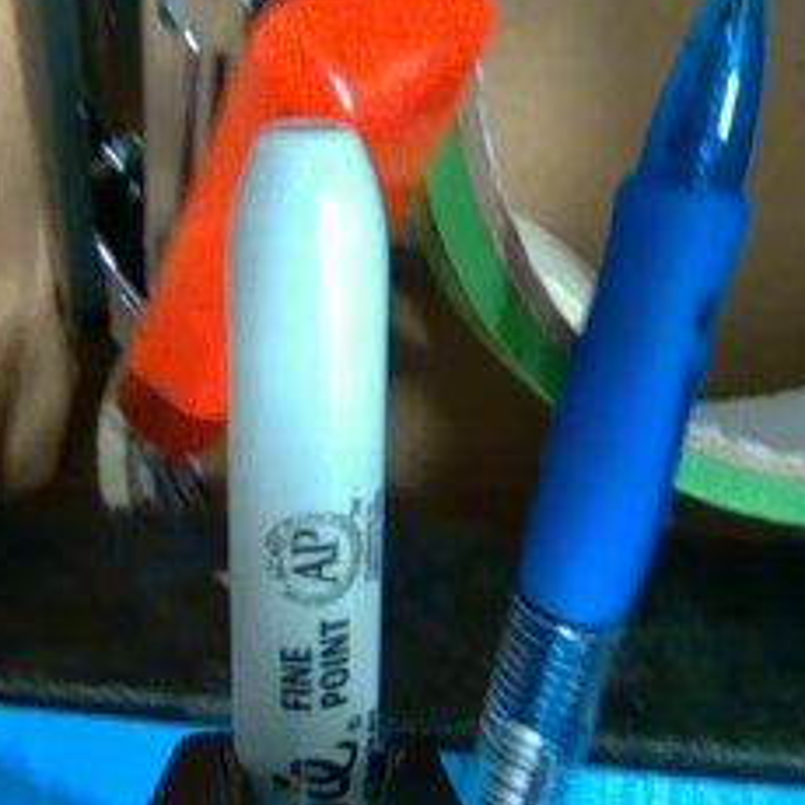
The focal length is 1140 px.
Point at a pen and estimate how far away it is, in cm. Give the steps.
Location: (677, 211)
Edge pixels: (547, 439), (668, 472)
Size in the image = √((668 - 547)² + (472 - 439)²) = 125 px
Real size ≈ 1.1 cm
Depth = focal length × real size / size in the image = 1140 × 1.1 / 125 = 10.0 cm
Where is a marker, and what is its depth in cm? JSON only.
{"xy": [309, 278], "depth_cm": 6.8}
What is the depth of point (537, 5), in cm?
16.5
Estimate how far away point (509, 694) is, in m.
0.111
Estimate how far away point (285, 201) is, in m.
0.067
